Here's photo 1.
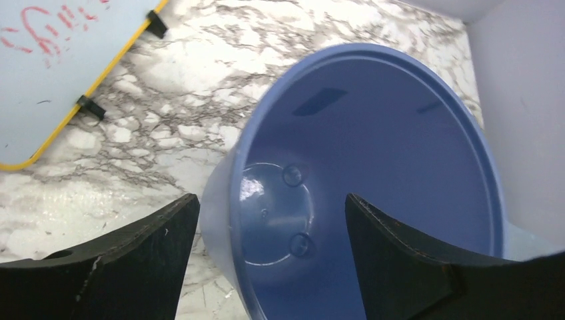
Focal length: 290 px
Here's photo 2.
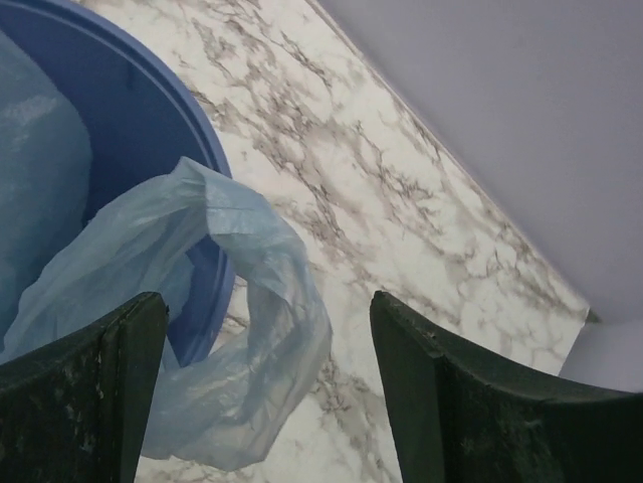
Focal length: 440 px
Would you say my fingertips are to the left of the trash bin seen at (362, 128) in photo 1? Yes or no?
Yes.

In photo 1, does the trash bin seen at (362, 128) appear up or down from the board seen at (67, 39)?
Down.

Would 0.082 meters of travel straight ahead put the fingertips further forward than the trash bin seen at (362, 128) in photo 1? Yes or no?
No.

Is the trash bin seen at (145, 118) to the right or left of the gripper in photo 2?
Left.

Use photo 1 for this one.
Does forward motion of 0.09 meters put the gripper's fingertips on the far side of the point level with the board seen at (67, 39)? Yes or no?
No.

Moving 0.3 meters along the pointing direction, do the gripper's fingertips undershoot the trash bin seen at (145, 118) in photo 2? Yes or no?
No.

